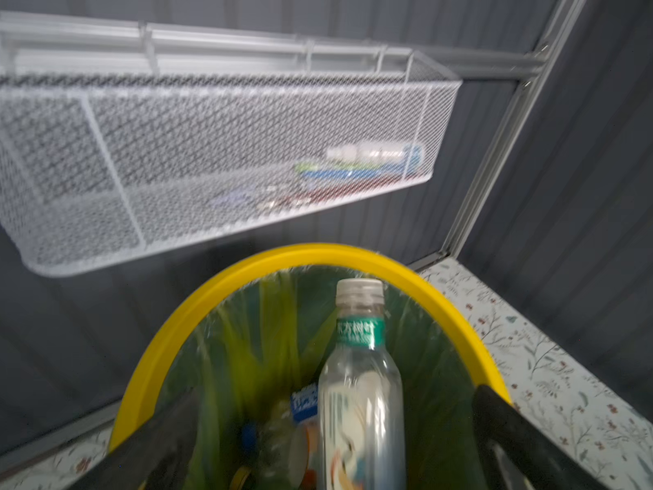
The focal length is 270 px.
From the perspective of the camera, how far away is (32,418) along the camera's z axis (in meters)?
0.403

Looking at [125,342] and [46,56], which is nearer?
[46,56]

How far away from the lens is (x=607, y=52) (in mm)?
452

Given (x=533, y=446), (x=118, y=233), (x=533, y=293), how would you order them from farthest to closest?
(x=533, y=293)
(x=118, y=233)
(x=533, y=446)

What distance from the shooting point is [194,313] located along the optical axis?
237 millimetres

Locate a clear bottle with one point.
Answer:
[359,403]

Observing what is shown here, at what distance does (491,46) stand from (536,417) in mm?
613

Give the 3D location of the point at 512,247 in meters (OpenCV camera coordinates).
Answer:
(0.473, 0.005, 0.683)

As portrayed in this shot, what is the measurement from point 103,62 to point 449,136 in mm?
529

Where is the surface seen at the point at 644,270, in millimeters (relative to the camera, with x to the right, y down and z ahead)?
(582, 43, 484)

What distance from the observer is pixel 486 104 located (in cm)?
53.8

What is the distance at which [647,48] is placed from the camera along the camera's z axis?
1.358ft

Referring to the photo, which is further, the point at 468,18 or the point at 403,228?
the point at 403,228

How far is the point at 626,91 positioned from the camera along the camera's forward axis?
0.445 meters

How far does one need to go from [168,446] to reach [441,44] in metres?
0.504

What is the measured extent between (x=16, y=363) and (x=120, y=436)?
308 mm

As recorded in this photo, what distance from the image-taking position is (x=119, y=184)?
17.5 centimetres

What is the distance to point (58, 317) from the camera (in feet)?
1.109
